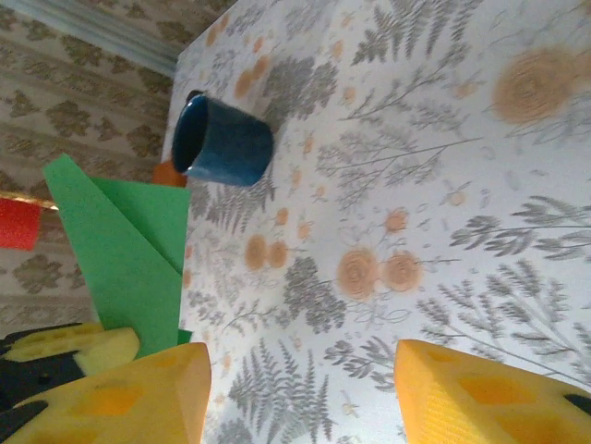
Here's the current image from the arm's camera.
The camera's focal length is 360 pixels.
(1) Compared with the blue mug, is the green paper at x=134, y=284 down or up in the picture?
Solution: Down
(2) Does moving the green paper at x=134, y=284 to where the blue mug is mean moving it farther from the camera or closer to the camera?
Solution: Farther
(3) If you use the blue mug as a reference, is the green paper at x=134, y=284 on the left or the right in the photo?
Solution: Left
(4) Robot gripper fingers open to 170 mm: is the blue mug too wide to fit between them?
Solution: No
